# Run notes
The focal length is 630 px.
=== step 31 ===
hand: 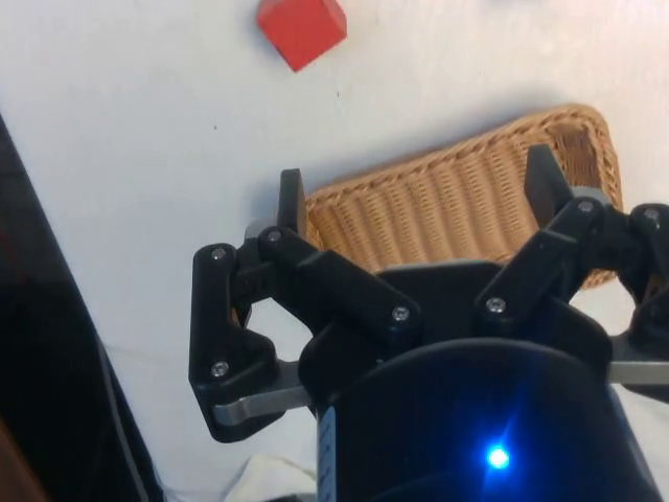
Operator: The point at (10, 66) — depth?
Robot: It's roughly 53.2 cm from the lens.
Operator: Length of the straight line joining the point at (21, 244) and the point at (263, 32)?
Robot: I get 136.7 cm.
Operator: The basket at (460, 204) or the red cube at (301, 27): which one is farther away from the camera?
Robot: The more distant is the basket.
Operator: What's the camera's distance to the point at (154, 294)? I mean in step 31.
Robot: Maybe 68.5 cm.
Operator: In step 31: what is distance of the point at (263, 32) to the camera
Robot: 46.7 cm or so.
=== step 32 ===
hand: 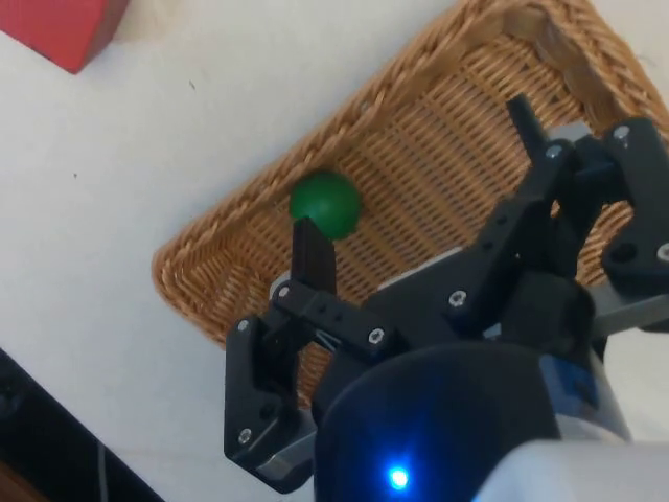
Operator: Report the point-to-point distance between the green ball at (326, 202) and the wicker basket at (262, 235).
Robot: Looks like 7.8 cm.
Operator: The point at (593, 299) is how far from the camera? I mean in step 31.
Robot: Depth: 69.8 cm.
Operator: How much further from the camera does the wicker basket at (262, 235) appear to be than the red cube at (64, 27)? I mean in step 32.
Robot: The gap is 11.4 cm.
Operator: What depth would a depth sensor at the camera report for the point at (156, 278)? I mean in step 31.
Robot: Approximately 67.2 cm.
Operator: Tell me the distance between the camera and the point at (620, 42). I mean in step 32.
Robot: Its depth is about 28.6 cm.
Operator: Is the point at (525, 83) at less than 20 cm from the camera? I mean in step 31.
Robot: no
